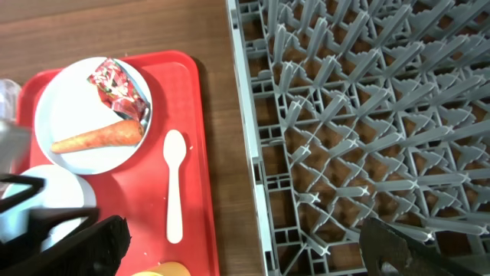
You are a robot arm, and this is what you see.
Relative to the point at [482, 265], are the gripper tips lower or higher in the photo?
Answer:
higher
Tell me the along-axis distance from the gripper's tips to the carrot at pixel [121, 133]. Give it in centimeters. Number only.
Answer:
24
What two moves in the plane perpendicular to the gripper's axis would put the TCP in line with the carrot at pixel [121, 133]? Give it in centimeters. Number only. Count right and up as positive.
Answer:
(-17, -7)
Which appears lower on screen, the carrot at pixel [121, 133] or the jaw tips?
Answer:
the jaw tips
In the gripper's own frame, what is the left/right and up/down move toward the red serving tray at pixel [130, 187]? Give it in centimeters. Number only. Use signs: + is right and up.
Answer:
(-17, -15)
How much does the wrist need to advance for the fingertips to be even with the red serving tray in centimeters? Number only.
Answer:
23
